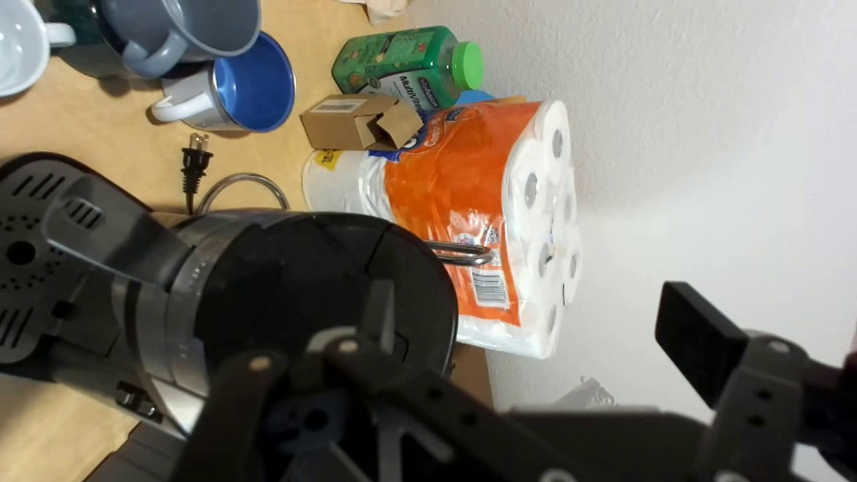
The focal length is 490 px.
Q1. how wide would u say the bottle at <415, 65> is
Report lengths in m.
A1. About 0.094 m.

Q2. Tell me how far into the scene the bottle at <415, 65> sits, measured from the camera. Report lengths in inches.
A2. About 23.9 in.

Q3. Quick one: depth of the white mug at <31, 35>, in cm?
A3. About 31.8 cm.

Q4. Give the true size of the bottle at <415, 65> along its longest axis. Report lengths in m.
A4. About 0.200 m.

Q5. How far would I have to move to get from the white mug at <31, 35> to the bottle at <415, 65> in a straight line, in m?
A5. About 0.383 m.

